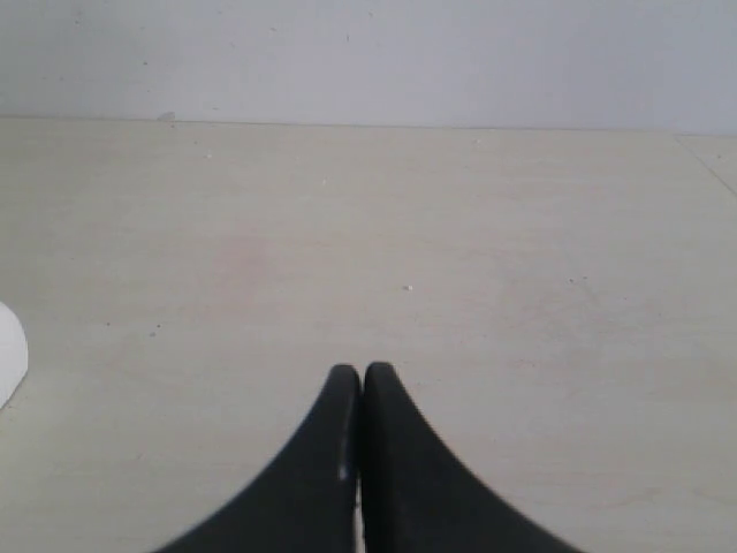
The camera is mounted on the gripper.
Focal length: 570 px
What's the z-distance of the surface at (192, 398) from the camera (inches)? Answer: Around 13.2 inches
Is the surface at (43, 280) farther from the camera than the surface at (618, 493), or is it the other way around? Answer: The surface at (43, 280)
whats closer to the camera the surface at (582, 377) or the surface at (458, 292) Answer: The surface at (582, 377)
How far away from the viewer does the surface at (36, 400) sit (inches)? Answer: Around 13.1 inches
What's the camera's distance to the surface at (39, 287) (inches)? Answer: Around 16.3 inches
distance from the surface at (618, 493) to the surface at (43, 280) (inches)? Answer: Around 15.8 inches
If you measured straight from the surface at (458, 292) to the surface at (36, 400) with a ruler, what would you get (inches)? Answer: Around 11.1 inches
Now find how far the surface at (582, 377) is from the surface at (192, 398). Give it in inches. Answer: Around 9.4 inches
